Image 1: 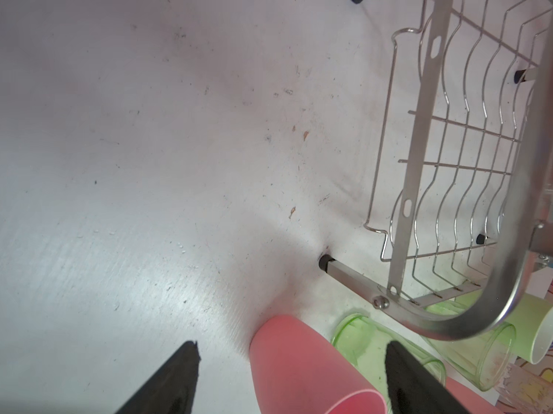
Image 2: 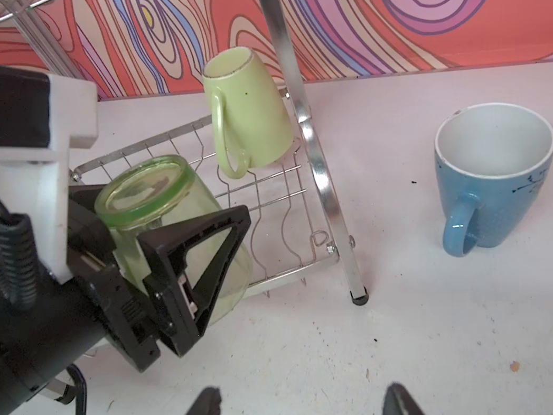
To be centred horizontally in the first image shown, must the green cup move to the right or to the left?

left

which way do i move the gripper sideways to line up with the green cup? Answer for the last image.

left

